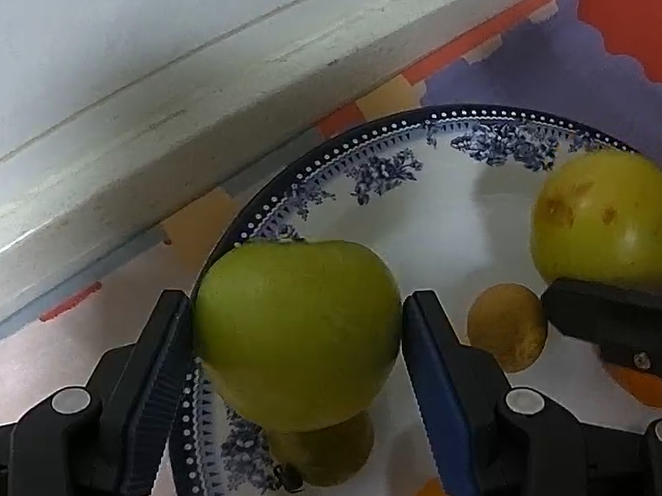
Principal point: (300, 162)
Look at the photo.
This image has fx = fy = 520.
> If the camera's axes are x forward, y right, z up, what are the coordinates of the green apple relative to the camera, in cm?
(10.0, 0.1, -3.1)
